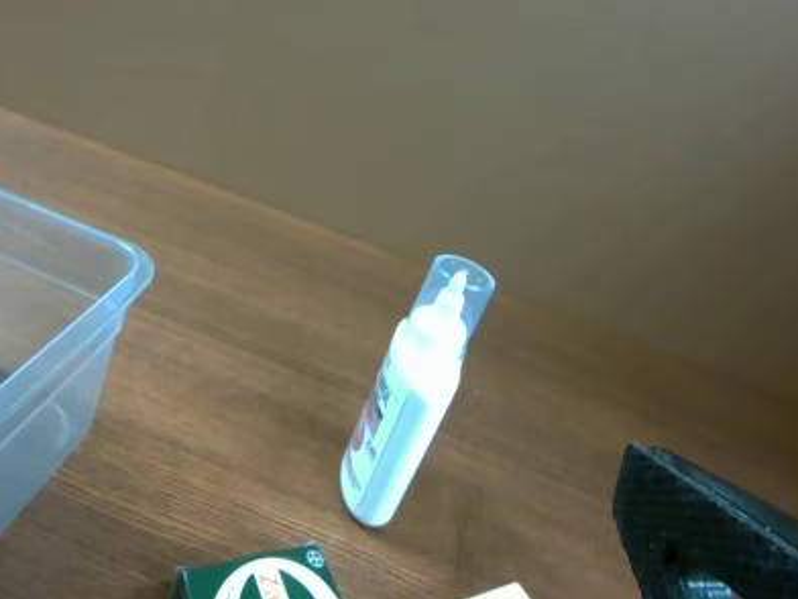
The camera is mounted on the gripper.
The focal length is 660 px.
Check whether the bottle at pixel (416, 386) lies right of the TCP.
Yes

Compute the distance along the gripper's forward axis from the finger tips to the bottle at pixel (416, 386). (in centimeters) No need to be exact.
About 17 cm

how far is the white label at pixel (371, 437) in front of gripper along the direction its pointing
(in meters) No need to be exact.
About 0.18 m

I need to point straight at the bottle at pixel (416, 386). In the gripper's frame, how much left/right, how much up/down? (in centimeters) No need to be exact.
4 cm right, 11 cm down

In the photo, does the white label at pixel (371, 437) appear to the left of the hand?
No

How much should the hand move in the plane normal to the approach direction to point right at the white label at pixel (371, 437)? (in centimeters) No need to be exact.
3 cm right, 15 cm down

